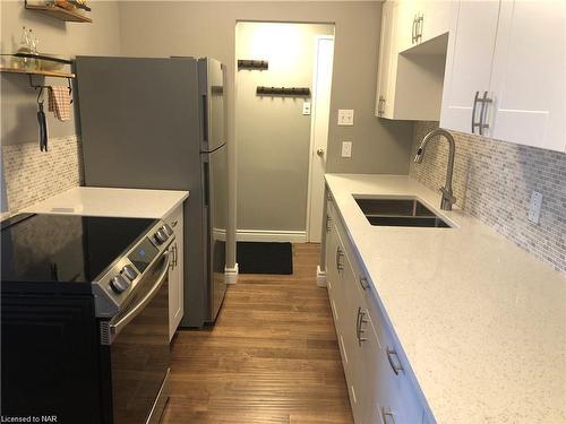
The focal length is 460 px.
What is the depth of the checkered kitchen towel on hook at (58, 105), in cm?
222.9
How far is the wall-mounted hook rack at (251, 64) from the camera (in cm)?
422.7
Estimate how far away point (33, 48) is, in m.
2.09
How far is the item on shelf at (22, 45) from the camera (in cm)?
201.4
